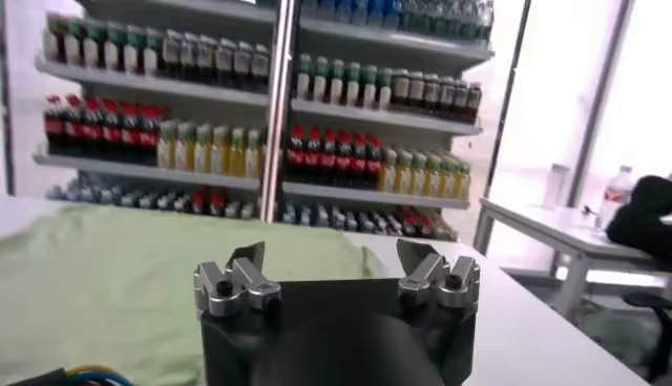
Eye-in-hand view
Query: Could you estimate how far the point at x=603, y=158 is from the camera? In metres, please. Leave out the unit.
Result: 2.23
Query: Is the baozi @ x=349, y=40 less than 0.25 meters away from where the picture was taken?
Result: no baozi in view
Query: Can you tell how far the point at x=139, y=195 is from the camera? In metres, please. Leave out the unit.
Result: 1.53
